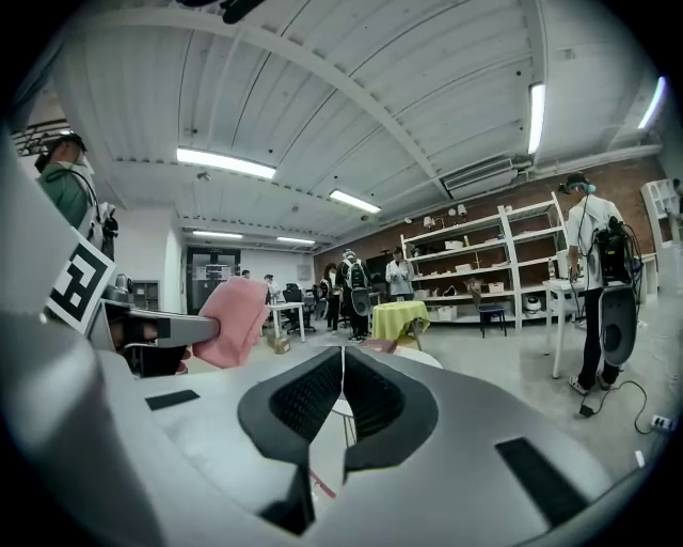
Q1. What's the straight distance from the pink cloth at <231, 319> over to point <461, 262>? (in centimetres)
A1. 355

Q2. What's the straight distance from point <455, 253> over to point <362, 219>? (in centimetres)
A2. 204

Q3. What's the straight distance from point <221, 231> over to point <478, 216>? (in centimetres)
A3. 604

